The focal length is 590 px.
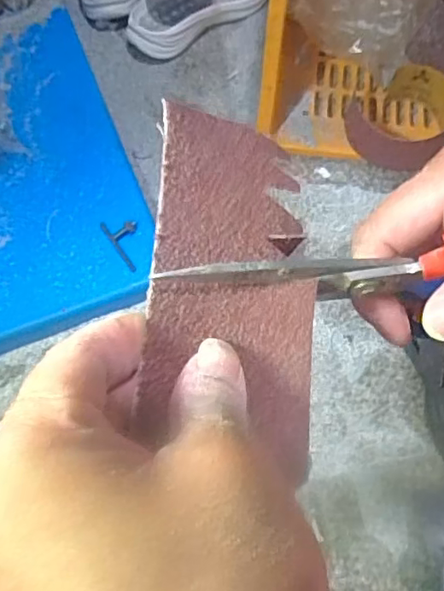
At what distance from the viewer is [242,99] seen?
905 millimetres

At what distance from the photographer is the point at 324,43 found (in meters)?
0.804

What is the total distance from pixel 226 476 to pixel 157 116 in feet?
2.708

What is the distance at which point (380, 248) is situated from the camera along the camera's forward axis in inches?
8.47

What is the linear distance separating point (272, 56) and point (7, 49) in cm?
43.0

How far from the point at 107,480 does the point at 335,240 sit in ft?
2.332

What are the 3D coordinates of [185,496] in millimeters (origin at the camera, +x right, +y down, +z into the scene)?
(-7, 41, 120)

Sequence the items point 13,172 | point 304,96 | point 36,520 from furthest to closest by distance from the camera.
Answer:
point 304,96 → point 13,172 → point 36,520

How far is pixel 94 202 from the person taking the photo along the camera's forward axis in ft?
2.530

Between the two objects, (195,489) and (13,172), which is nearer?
(195,489)

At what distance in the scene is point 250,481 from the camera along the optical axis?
0.125 m

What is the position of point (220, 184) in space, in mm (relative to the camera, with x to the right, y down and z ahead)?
(0, -39, 207)

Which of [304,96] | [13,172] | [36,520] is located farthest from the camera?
[304,96]

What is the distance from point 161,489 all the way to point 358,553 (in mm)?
616

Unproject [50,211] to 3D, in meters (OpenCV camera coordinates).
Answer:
(-0.219, -0.108, 0.757)

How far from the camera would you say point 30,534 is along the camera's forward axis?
115 millimetres

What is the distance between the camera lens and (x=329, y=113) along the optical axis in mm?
866

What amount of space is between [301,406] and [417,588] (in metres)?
0.575

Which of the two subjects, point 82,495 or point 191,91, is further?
point 191,91

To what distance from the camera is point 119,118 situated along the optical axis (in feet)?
2.815

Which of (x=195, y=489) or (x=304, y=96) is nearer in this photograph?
(x=195, y=489)

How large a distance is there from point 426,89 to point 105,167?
0.464 metres

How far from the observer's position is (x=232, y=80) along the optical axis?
910 mm
